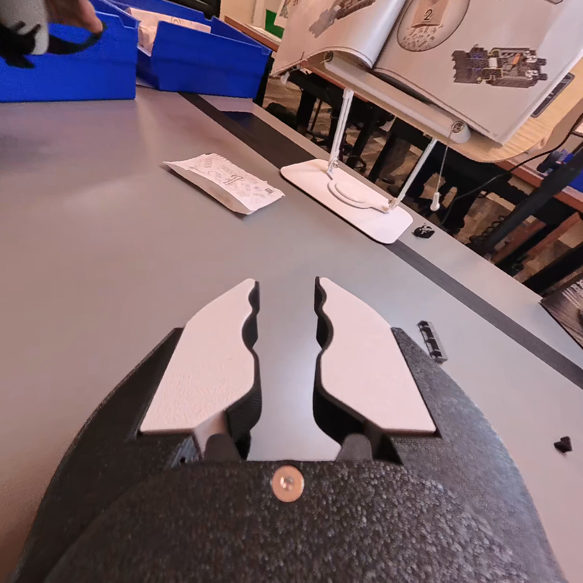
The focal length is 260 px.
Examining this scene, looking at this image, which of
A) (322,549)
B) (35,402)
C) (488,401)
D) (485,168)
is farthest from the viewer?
(485,168)

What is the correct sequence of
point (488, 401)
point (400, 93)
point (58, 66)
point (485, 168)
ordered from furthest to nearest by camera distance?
point (485, 168) → point (58, 66) → point (400, 93) → point (488, 401)

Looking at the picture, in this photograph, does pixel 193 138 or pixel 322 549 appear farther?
pixel 193 138

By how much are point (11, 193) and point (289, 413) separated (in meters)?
0.315

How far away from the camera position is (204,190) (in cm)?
34.2

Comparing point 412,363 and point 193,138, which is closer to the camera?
point 412,363

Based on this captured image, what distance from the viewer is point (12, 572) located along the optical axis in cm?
10.5

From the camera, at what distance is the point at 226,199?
0.331 metres

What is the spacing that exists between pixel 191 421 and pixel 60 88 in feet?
1.704

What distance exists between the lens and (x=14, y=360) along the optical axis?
15.7 centimetres

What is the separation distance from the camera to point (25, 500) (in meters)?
0.121

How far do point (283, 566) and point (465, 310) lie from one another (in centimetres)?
39.7

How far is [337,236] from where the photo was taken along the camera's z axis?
0.377 metres

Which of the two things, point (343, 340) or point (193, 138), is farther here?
point (193, 138)

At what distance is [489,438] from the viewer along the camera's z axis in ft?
0.199

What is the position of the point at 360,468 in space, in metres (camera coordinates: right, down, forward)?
(0.013, 0.035, 0.051)

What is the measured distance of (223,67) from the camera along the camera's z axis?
1.877ft

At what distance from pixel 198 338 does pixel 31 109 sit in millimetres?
460

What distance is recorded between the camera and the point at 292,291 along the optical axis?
0.276 m

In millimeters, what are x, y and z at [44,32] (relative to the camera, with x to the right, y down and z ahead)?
(-211, -221, 229)

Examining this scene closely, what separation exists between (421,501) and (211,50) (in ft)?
2.381

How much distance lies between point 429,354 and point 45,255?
1.191ft

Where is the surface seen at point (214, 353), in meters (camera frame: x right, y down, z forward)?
(-0.024, 0.020, 0.082)
